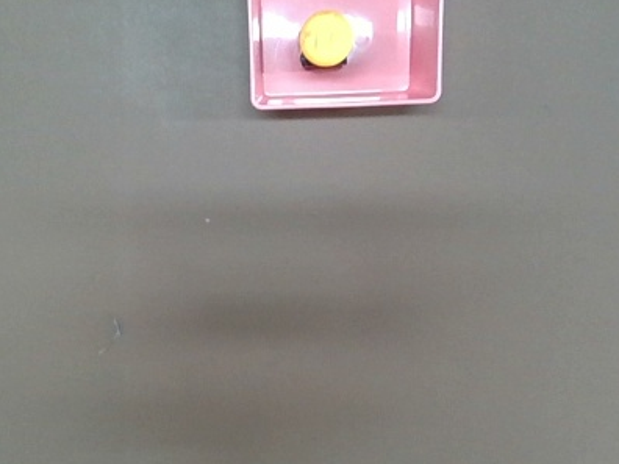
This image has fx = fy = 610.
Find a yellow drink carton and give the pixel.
no yellow drink carton in this image
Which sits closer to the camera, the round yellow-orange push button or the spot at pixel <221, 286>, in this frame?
round yellow-orange push button
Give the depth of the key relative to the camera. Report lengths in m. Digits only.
no key visible
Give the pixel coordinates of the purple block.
no purple block in view
